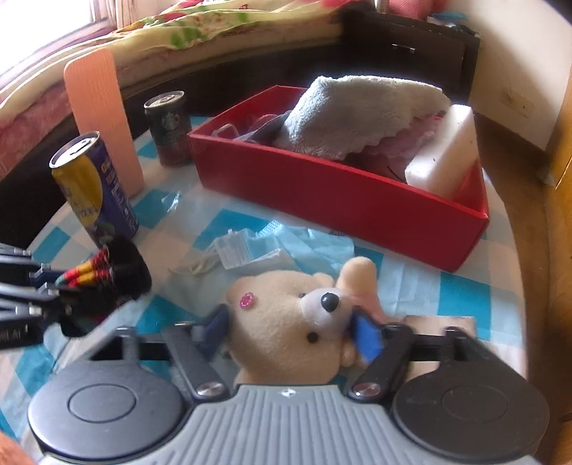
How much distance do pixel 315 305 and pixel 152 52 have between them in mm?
611

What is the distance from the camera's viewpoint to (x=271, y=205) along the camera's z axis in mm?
256

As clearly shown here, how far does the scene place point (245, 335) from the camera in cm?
12.2

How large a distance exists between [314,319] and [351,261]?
0.043 meters

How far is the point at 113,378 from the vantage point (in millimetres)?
52

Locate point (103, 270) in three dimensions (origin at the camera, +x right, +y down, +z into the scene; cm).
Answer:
(-11.3, 1.4, 13.5)

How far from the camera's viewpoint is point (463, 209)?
0.512ft

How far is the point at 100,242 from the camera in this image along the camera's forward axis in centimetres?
21.1

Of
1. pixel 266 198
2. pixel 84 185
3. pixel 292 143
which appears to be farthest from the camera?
pixel 266 198

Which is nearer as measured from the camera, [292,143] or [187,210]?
[292,143]

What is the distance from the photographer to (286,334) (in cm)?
11.9

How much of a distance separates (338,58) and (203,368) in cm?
117.9

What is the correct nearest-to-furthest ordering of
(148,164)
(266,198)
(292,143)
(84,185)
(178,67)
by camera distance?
(84,185)
(292,143)
(266,198)
(148,164)
(178,67)

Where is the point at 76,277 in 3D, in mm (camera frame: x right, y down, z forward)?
(-132, 18, 128)

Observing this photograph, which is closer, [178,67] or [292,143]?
[292,143]

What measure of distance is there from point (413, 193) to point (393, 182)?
0.053ft

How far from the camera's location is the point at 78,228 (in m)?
0.253

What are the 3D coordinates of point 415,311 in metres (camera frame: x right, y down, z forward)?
(0.097, 0.048, 0.183)

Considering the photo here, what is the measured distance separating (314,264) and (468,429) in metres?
0.163

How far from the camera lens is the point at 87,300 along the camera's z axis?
4.98 inches

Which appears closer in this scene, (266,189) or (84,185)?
(84,185)

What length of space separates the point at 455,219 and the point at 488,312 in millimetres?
91

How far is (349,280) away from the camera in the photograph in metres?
0.143
